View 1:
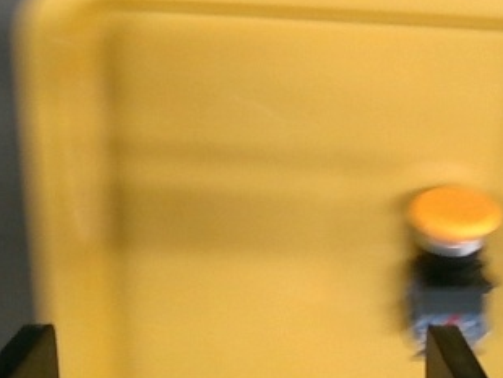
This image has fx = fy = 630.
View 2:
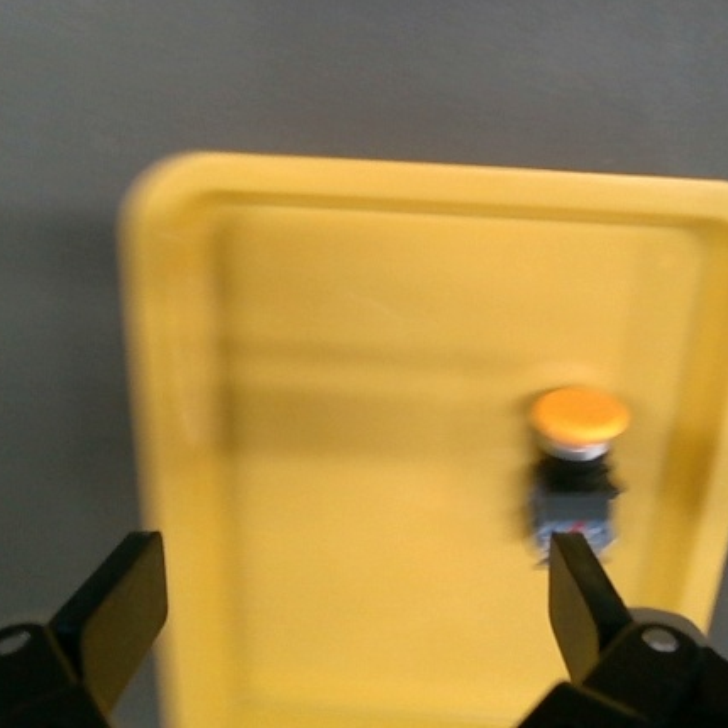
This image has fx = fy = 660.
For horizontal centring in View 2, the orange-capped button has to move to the left.
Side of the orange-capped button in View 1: right.
